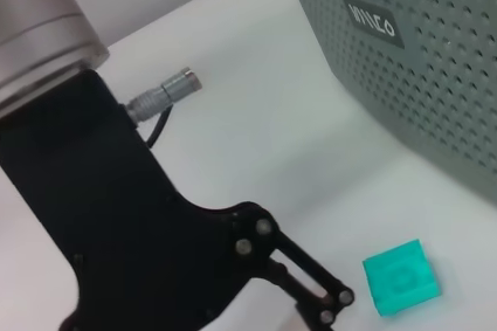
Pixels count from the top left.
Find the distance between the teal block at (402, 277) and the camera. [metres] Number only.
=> 0.344
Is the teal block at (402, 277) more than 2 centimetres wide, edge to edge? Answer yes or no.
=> yes
